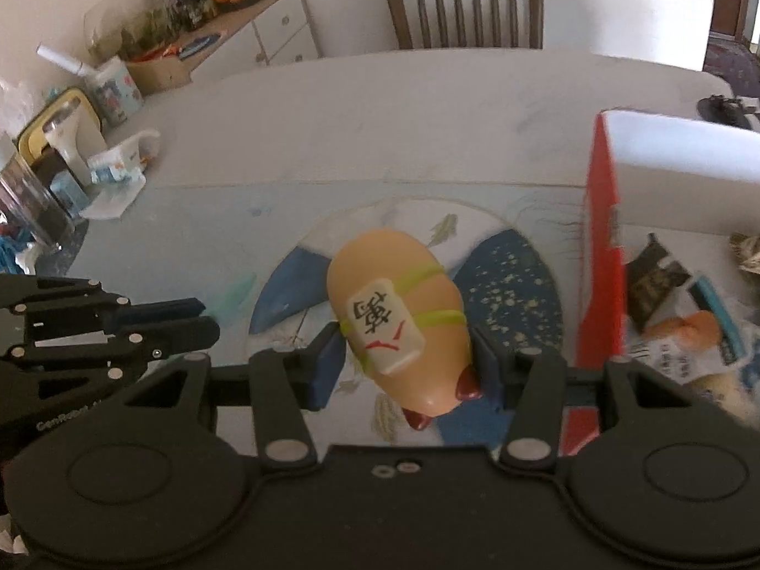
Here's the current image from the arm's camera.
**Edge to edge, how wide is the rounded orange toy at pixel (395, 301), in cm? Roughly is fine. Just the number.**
4

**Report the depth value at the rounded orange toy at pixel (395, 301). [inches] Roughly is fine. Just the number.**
5

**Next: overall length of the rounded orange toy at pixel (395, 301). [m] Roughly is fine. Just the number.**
0.07

